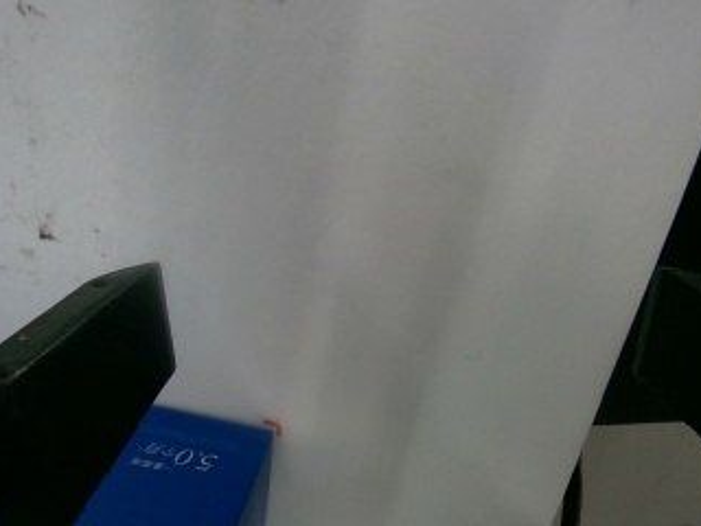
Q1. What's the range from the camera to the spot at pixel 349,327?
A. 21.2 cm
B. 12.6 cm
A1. A

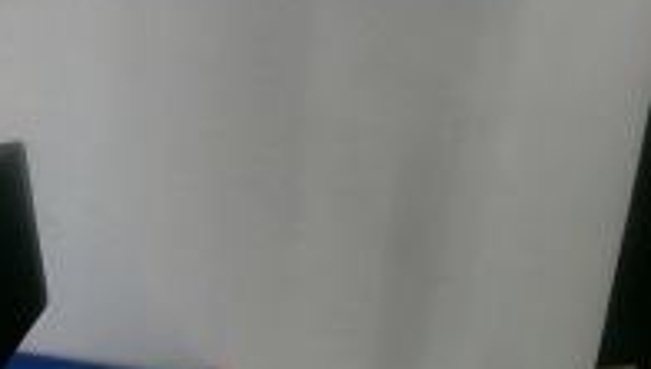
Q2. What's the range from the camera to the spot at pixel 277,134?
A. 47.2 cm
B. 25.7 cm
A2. B

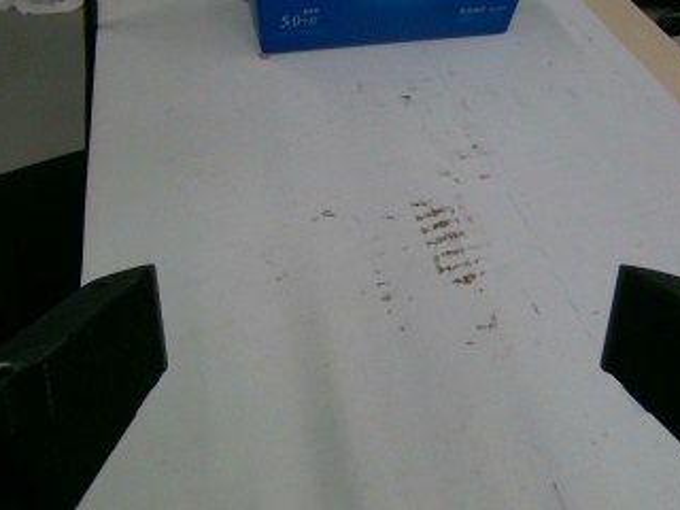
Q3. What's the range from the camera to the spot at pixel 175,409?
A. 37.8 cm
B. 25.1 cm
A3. B

